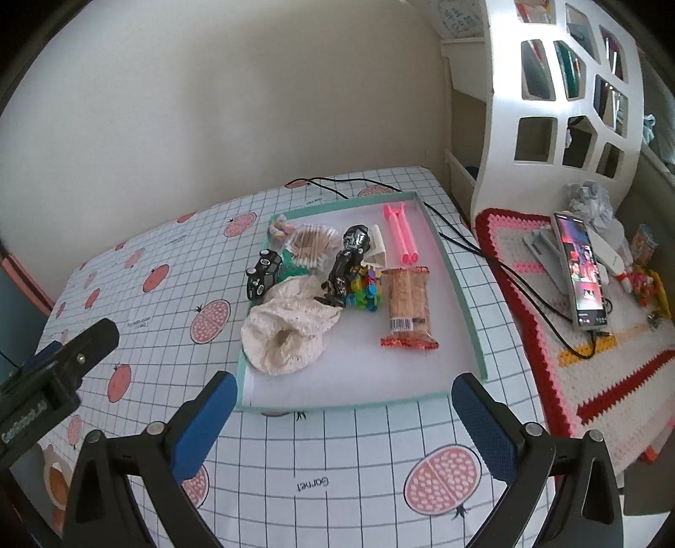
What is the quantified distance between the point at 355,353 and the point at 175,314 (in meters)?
0.275

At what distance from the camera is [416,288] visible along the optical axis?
26.2cm

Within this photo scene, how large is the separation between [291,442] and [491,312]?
246 mm

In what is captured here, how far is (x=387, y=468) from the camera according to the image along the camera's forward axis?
7.24 inches

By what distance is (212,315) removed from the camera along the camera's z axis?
0.317 metres

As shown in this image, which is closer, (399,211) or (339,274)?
(339,274)

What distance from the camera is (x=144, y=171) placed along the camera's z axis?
1.570 ft

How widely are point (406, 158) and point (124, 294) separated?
0.713 metres

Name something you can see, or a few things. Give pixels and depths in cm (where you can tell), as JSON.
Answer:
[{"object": "phone", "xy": [579, 270]}, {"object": "tray", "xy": [457, 293], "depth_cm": 26.3}]

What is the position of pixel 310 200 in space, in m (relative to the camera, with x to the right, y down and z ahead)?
(-0.057, -0.178, 0.449)

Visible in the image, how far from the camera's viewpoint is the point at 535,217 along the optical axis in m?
0.321

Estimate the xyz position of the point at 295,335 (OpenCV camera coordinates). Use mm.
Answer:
(-46, 36, 252)

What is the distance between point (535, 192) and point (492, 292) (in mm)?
207

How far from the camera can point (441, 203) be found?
0.388m

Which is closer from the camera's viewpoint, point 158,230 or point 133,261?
point 133,261

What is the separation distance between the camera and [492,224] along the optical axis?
12.98 inches

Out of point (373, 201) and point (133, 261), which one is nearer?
point (373, 201)

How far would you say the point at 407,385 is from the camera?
22.7 centimetres
